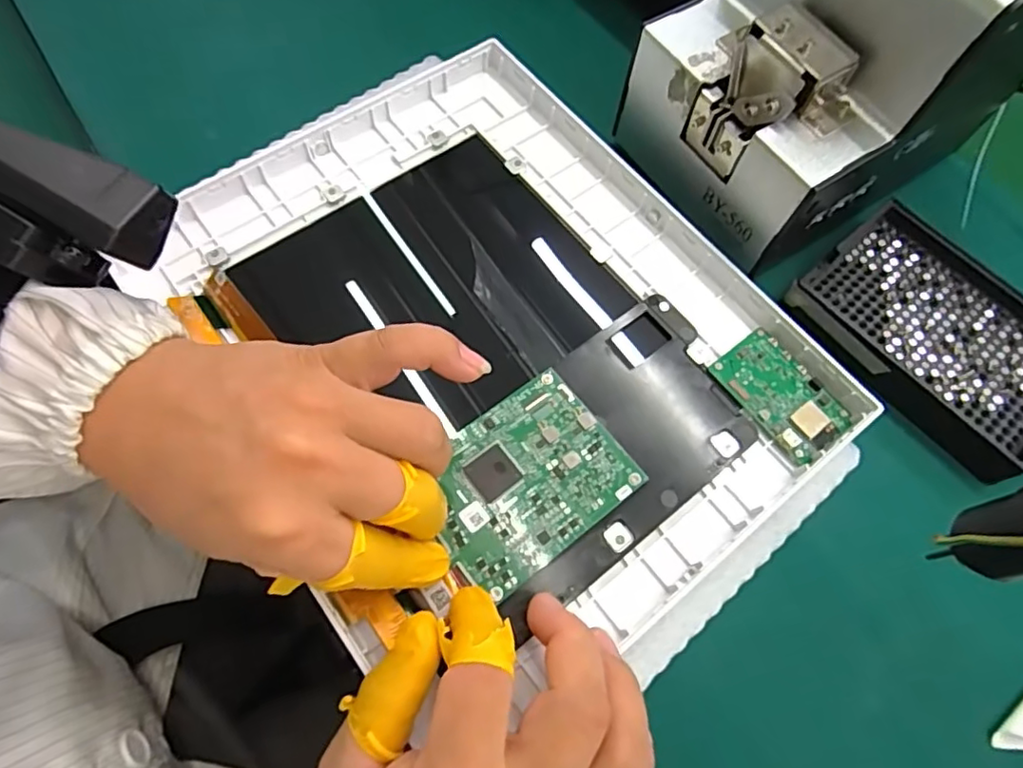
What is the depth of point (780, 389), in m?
0.291
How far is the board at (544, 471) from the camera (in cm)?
26.6
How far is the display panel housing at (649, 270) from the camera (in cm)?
30.1
